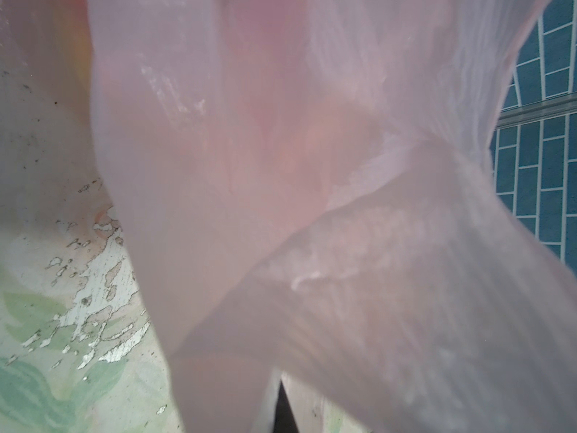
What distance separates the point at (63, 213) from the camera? Roughly 0.14 meters.
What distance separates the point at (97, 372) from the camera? Roughly 0.15 meters.
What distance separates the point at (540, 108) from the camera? Roughly 0.74 meters.
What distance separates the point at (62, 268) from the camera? Roughly 0.14 meters.
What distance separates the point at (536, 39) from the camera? Roughly 0.58 meters.
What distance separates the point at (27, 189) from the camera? Roughly 0.13 meters.
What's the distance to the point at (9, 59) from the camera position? The depth is 0.13 meters.
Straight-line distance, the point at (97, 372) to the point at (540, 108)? Around 1.04 meters.
